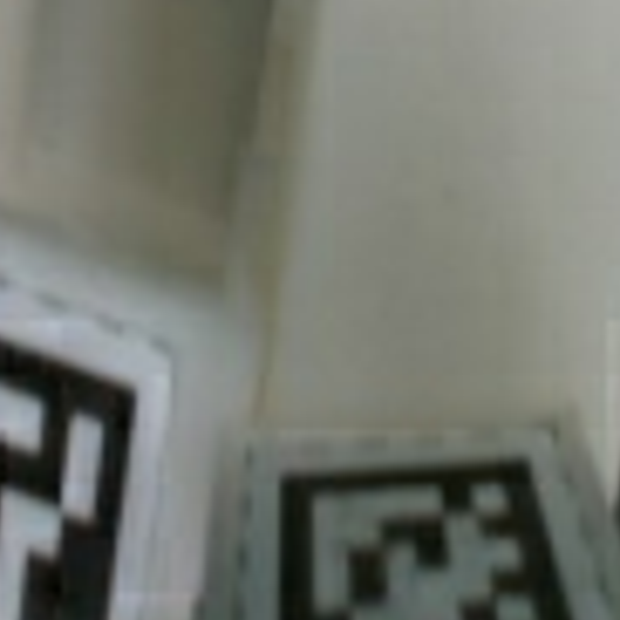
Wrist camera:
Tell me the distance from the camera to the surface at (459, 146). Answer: 0.087m.
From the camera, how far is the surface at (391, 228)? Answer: 0.088m.
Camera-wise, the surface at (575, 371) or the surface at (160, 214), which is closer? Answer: The surface at (575, 371).
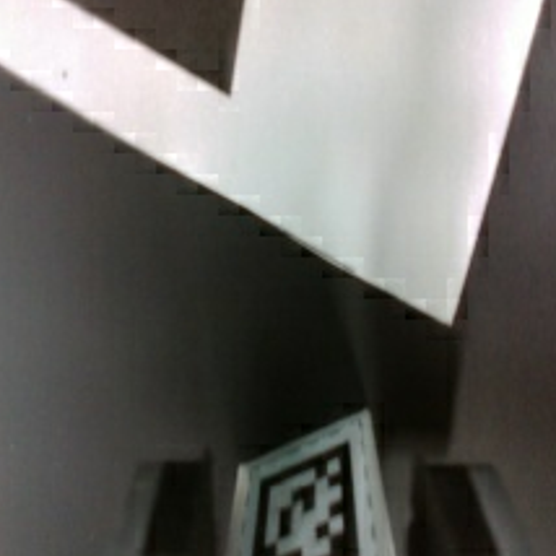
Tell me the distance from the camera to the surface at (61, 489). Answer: 0.100m.
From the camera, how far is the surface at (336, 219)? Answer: 0.081m.
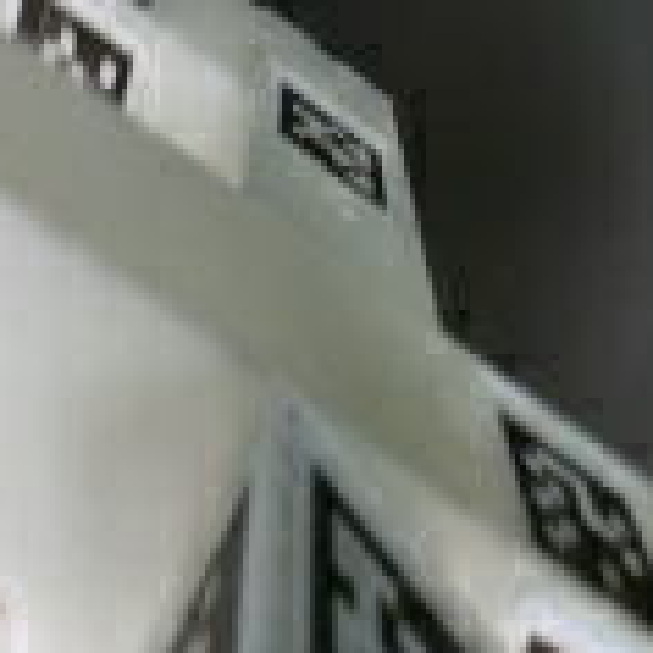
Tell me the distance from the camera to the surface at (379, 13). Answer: 0.181m.
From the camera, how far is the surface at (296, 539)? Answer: 0.072m.
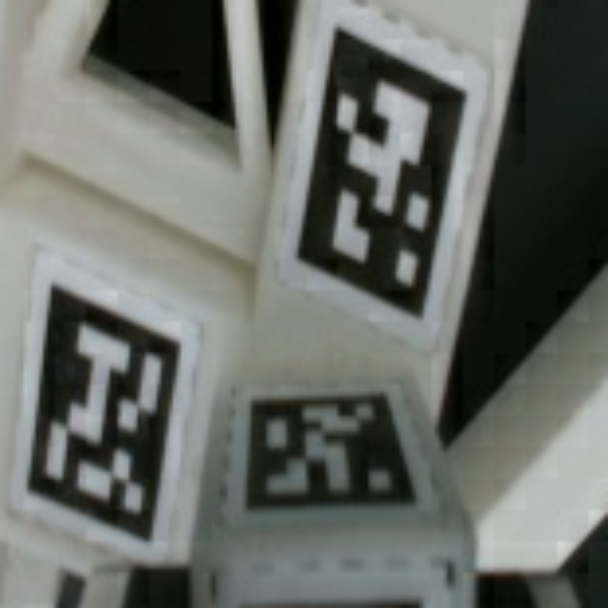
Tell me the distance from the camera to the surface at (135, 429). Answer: 0.094m.
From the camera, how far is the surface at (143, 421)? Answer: 0.094m.
